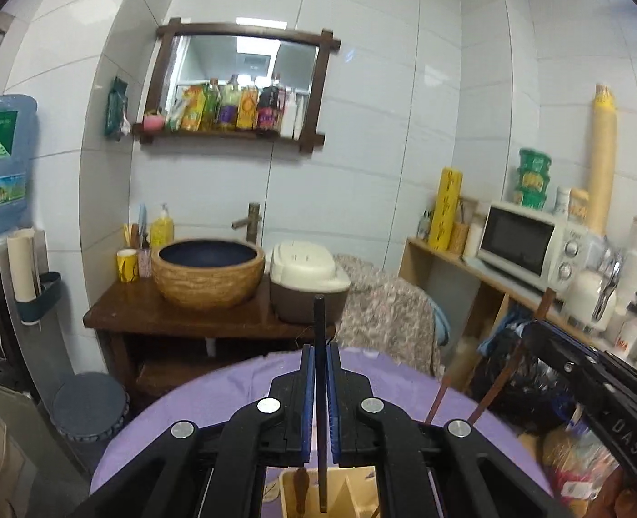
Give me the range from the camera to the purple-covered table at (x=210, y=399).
44.3 cm
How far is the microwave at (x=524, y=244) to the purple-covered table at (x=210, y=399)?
101.5 cm
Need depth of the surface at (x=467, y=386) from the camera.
84.7 cm
